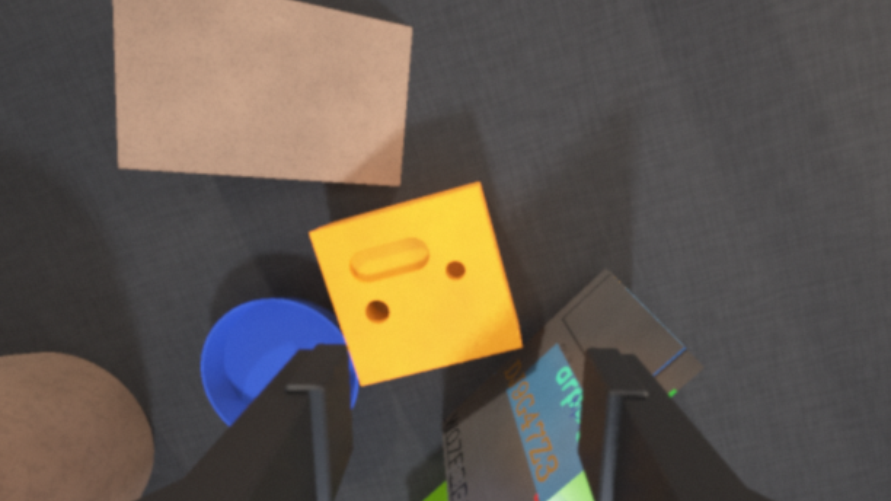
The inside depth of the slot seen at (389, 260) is 0.3 cm.
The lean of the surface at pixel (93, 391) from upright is 15°.
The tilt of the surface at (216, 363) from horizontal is 75°.
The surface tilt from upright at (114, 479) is 9°.
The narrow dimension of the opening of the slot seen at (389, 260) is 1.7 cm.
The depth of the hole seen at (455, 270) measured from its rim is 0.7 cm.
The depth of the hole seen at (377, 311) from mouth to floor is 1.7 cm.
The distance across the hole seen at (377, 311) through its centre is 1.3 cm.
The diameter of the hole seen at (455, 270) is 1.0 cm.
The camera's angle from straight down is 13°.
